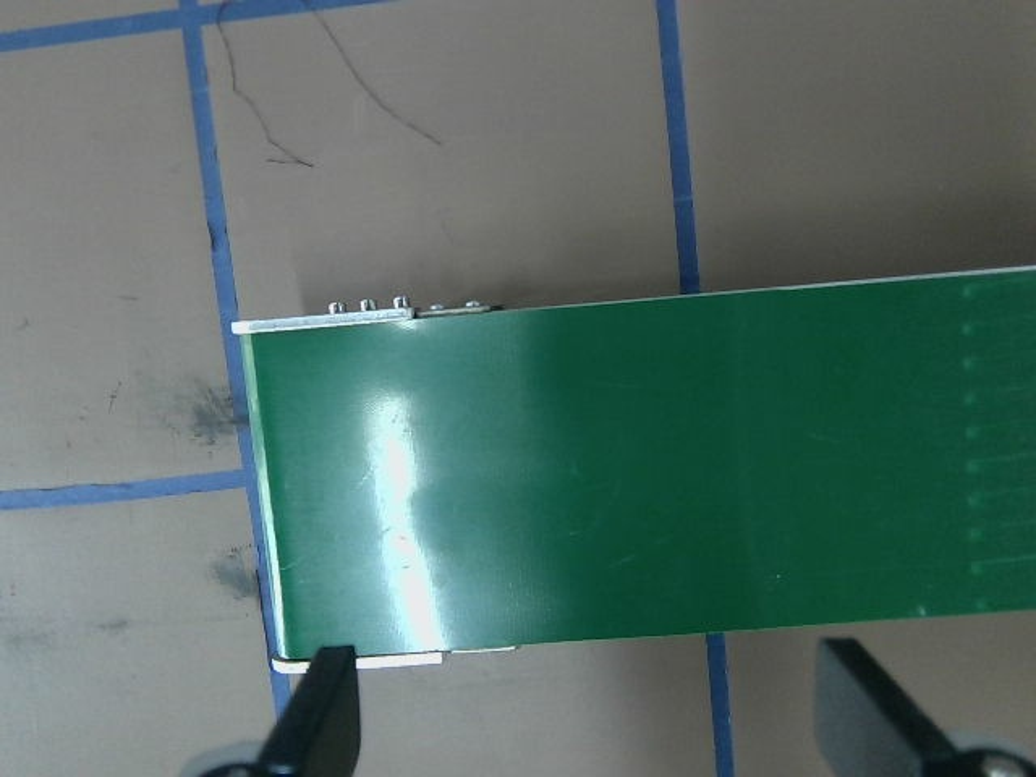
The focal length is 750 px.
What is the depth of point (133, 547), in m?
0.411
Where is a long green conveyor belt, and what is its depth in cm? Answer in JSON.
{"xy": [648, 470], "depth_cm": 32.9}
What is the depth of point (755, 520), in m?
0.329
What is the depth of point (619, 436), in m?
0.328
